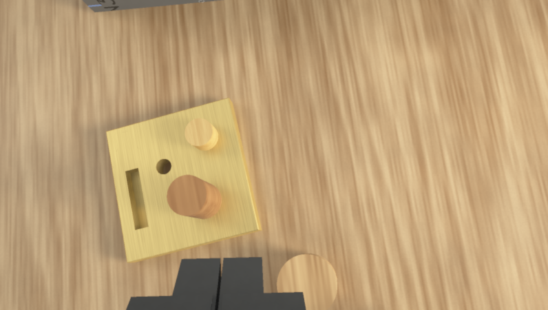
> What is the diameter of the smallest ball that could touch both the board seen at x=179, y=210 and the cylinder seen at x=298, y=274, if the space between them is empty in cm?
2.4 cm
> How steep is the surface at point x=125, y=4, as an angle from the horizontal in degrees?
90 degrees
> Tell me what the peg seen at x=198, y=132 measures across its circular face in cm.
1.6 cm
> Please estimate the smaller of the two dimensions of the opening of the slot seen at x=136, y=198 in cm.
0.8 cm
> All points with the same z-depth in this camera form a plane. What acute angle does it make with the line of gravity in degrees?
77 degrees
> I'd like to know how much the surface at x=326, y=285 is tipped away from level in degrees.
0 degrees
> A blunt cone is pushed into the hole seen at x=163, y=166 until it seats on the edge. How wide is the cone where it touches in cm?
1.0 cm
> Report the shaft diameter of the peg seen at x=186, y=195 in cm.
2.1 cm
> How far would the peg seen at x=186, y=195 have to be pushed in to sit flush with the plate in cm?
3.2 cm
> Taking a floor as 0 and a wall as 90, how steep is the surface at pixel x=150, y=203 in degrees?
0 degrees
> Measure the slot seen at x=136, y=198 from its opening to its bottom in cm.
0.8 cm
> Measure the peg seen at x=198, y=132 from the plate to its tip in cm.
1.3 cm
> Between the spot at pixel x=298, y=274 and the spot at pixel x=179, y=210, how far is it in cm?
7.1 cm
